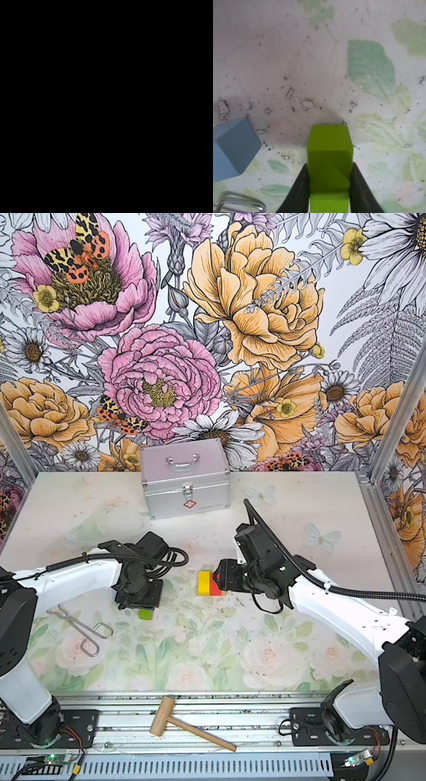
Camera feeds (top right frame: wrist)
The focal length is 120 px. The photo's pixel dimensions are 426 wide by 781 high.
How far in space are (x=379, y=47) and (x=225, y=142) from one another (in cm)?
12.1

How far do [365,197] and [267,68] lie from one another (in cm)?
9.9

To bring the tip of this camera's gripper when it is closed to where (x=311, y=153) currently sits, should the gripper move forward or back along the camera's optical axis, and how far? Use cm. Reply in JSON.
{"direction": "back", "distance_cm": 1.9}

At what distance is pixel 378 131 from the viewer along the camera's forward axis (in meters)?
0.104

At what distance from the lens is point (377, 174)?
0.397 ft

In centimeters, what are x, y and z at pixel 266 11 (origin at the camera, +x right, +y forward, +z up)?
(-3.4, 7.9, 5.8)

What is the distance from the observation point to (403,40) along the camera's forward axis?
77mm

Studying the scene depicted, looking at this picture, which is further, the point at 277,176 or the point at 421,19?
the point at 277,176

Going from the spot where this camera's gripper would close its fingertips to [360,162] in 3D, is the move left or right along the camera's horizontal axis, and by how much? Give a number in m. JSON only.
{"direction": "right", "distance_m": 0.033}

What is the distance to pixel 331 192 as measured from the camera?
8.5 centimetres

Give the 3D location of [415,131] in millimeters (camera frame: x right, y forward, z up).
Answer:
(87, 101, -21)

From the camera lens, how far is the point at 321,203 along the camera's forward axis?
3.50 inches

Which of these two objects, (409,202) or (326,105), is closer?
(326,105)

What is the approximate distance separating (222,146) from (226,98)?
0.037 meters

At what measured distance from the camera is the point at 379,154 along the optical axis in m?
0.112

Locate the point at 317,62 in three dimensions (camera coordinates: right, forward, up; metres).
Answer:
(-0.001, 0.087, 0.030)

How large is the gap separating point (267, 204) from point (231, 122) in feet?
0.332

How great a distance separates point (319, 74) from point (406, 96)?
72 mm

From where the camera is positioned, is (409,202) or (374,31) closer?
(374,31)

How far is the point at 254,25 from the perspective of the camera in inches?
3.24

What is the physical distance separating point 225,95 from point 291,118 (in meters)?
0.054

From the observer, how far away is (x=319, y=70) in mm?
89

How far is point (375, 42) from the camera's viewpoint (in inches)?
3.13

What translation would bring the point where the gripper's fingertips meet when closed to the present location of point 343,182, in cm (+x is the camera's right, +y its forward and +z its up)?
(0.9, -1.4, 0.0)

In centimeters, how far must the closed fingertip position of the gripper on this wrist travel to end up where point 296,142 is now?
3.7
